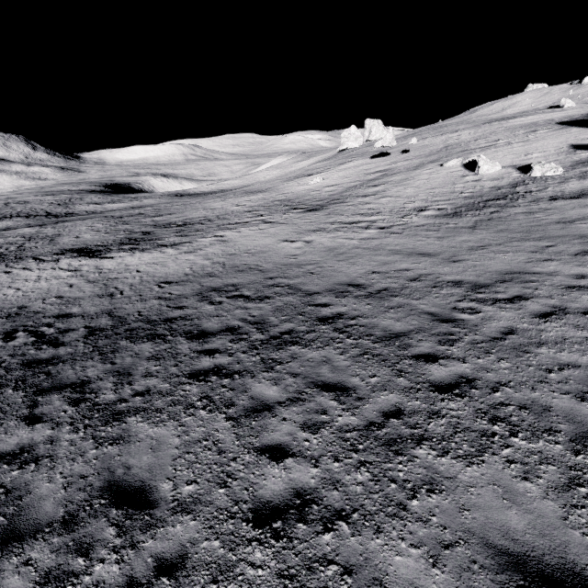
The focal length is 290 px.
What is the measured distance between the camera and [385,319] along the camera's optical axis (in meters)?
8.85

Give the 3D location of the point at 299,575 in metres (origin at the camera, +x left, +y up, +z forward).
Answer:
(-0.06, -3.43, 3.58)

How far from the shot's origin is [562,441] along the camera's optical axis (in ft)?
15.3

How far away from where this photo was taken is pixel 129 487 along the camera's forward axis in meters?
4.93

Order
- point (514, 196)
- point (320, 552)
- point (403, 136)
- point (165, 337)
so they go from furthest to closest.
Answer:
point (403, 136), point (514, 196), point (165, 337), point (320, 552)

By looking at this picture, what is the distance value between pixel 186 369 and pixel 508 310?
9.06 m

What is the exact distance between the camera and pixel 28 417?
684cm

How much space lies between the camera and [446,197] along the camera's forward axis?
2156 centimetres

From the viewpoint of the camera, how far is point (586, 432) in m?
4.73

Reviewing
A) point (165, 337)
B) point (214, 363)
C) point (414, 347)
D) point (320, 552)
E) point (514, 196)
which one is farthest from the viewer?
point (514, 196)

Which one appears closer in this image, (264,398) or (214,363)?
(264,398)

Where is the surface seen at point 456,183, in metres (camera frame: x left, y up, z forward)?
(-13.19, 9.01, 23.92)

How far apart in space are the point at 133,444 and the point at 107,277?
1433cm

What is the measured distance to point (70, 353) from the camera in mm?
9477

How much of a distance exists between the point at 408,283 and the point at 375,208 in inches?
570

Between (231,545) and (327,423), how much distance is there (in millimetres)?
2427

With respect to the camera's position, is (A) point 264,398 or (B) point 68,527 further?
(A) point 264,398

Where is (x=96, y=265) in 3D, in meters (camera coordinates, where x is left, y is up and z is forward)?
(13.39, 1.90, 19.97)

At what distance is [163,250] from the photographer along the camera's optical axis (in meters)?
22.1

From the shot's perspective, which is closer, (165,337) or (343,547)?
(343,547)

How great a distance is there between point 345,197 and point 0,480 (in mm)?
29291

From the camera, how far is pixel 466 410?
545 centimetres

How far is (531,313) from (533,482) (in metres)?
5.25
